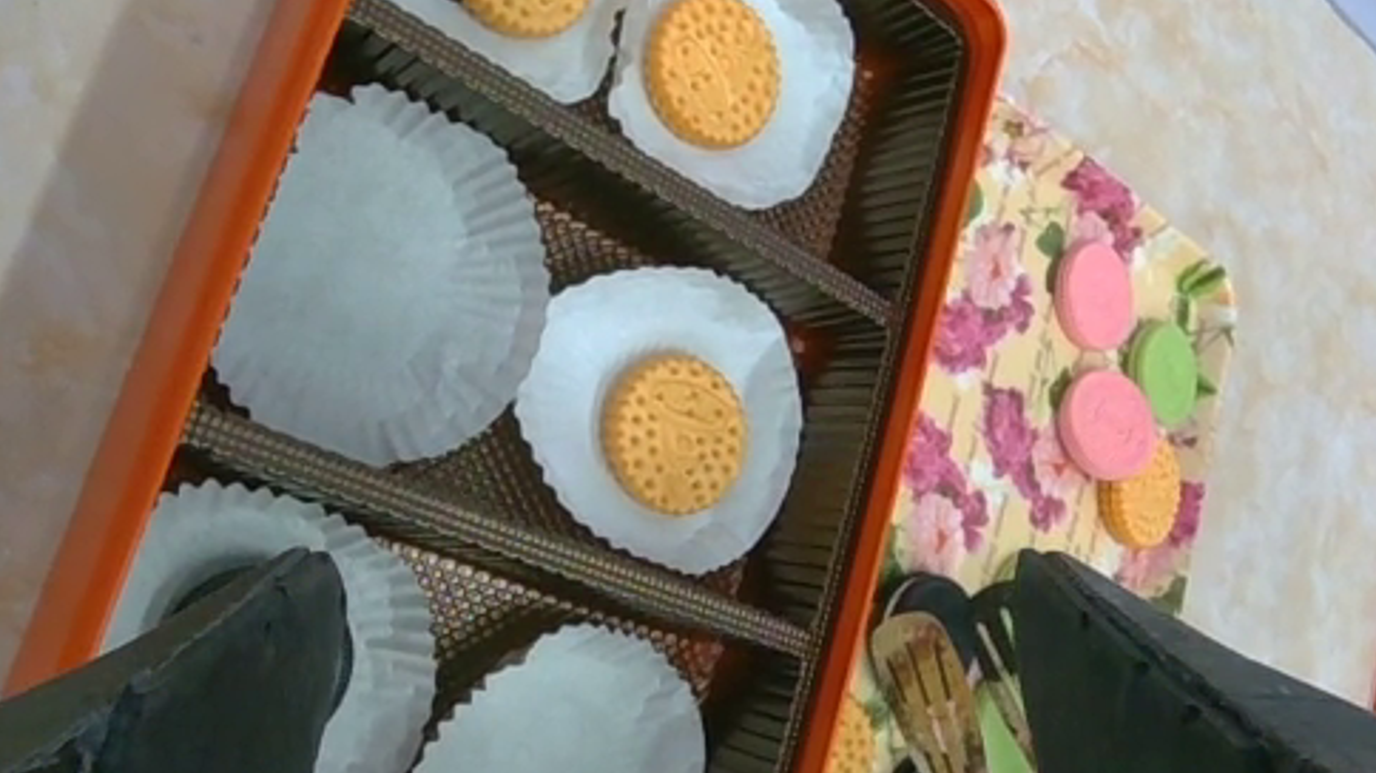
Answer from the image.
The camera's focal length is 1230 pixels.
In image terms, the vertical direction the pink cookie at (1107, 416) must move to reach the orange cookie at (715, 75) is up.
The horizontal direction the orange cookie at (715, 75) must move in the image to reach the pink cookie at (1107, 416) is right.
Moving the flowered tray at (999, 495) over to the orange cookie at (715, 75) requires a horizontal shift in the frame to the left.
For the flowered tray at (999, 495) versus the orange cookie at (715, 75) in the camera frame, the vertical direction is down.
